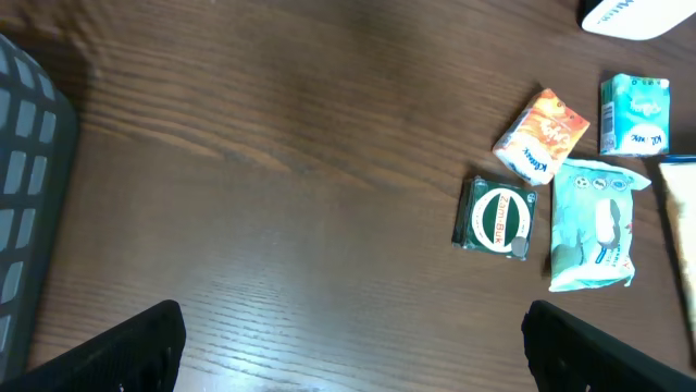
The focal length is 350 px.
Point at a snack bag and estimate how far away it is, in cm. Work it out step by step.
Location: (593, 184)
Opposite edges: (596, 286), (602, 164)
Span in the image = √((602 - 596)² + (286 - 164)²) = 122 px
Physical span ≈ 11.3 cm
Distance = focal length · physical span / span in the image = 350 · 11.3 / 122 = 32.4 cm
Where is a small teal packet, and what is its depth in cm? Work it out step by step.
Location: (634, 126)
Opposite edges: (634, 155), (636, 76)
Span in the image = √((636 - 634)² + (155 - 76)²) = 79 px
Physical span ≈ 7.4 cm
Distance = focal length · physical span / span in the image = 350 · 7.4 / 79 = 32.8 cm
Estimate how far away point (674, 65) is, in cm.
37.3
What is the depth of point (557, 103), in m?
0.319
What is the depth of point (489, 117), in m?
0.342
